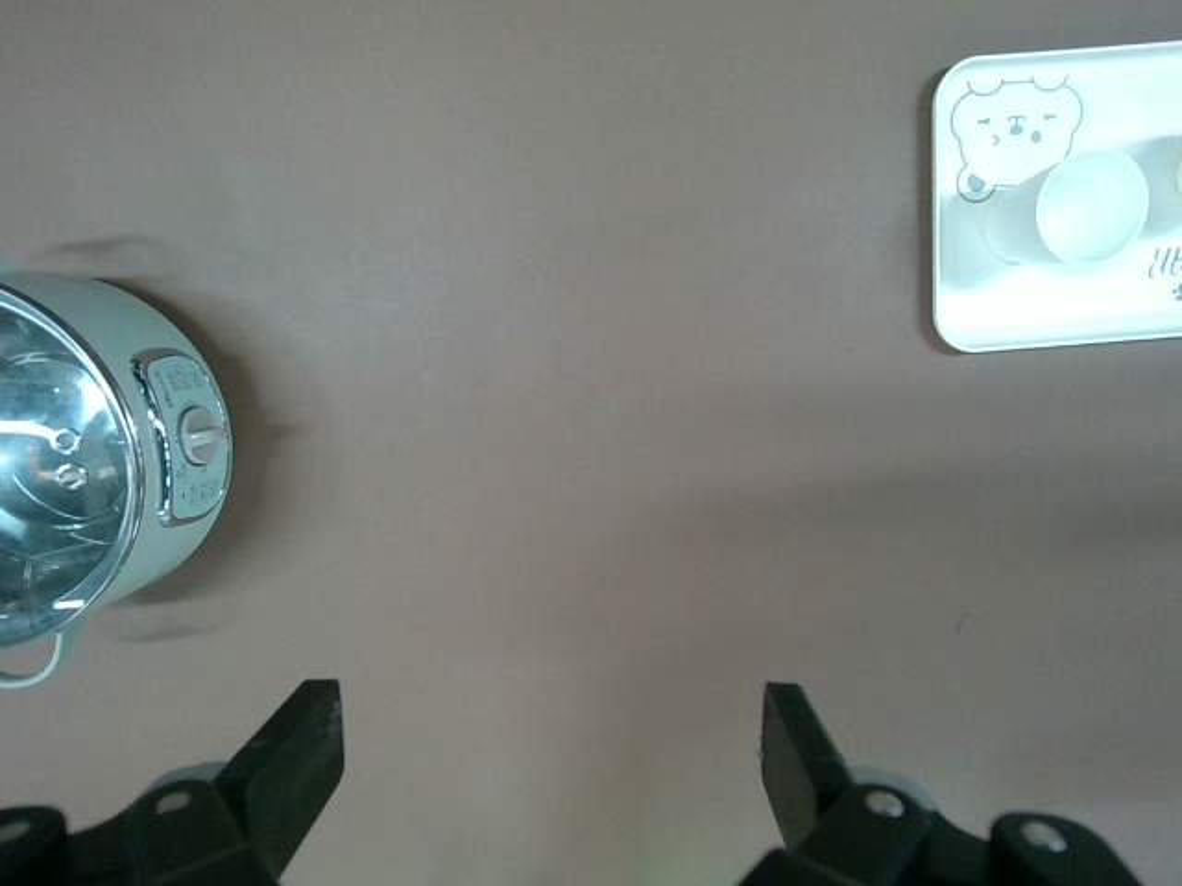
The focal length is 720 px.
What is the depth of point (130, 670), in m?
0.60
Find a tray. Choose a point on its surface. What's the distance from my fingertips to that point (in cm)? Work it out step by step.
Where the fingertips would meet: at (552, 721), depth ≈ 16.4 cm
Tray: at (1035, 320), depth ≈ 57.1 cm
Forward = object depth - fingertip depth = 57.1 - 16.4 = 40.7 cm
Right of the fingertips ≈ 36.2 cm
Down from the fingertips ≈ -16.7 cm
Distance = √(forward² + right² + down²) = √(40.7² + 36.2² + (-16.7)²) = 57.0 cm
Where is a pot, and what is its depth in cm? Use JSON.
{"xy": [93, 464], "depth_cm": 51.5}
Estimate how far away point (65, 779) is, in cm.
61.8
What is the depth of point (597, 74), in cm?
53.9
